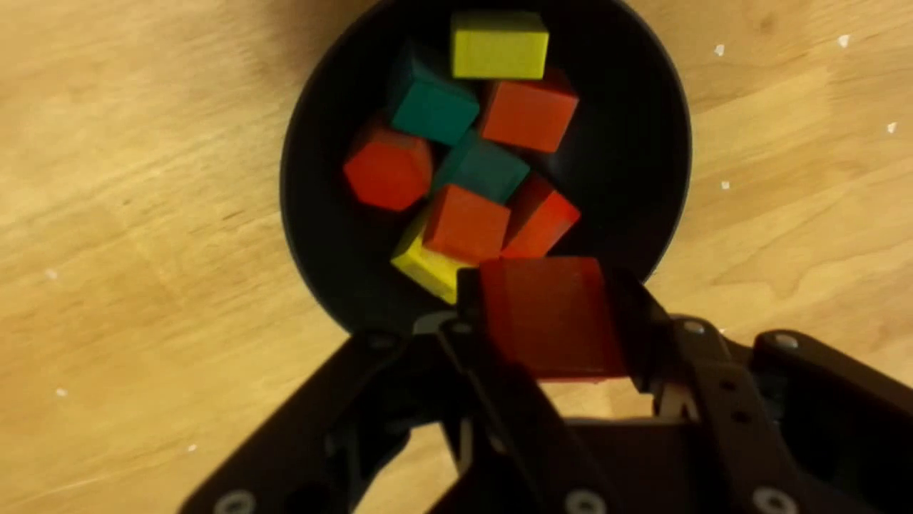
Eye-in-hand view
Input: Once the picture is rotated 180 degrees, which would have the smaller top-origin y pixel value, the green cube at (432,104) or the red block at (467,220)?
[A] the green cube
[B] the red block
Output: B
Input: With pixel rows counted downward from the top edge, which has the smaller row number, the red block at (467,220) or the yellow cube at (499,38)?
[A] the red block
[B] the yellow cube
Output: B
